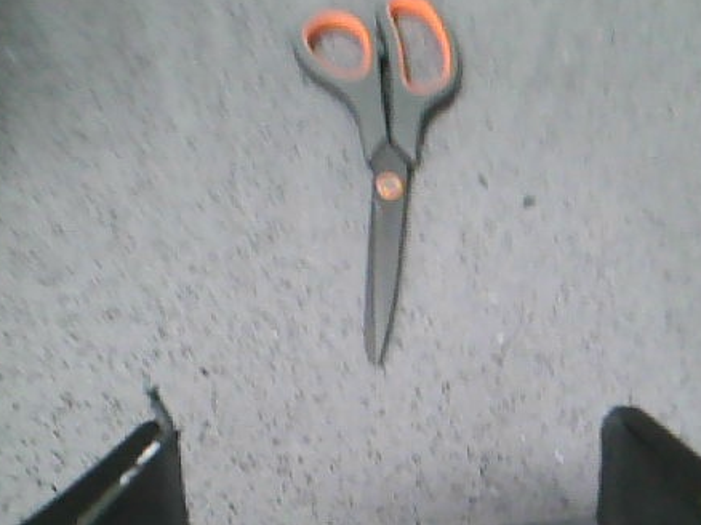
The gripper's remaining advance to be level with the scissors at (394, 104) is 10.0 in.
